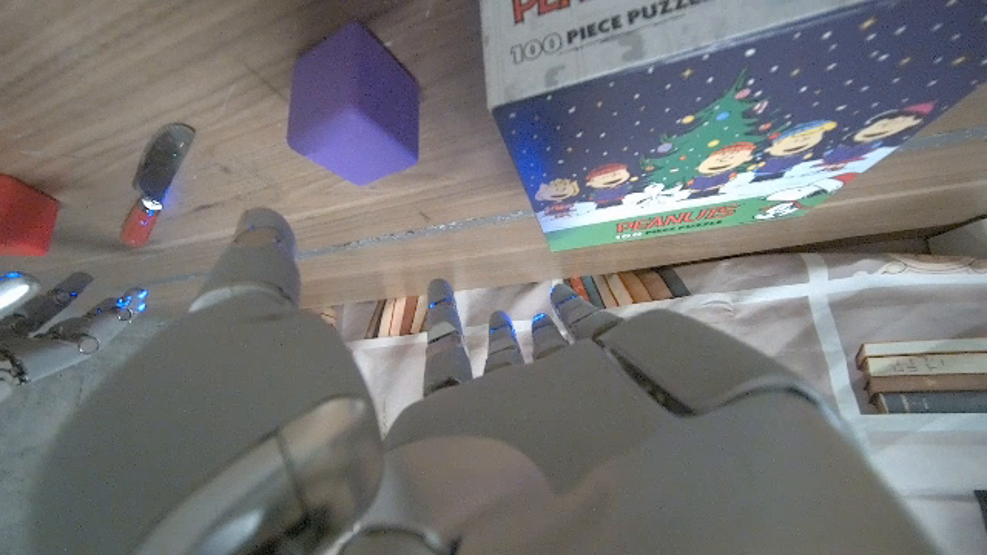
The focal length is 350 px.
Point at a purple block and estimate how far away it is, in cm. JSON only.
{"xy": [355, 90], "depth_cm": 13.2}
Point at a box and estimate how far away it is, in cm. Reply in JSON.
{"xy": [694, 113], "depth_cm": 11.8}
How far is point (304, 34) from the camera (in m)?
0.144
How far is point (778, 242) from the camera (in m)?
0.427
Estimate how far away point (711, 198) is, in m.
0.180
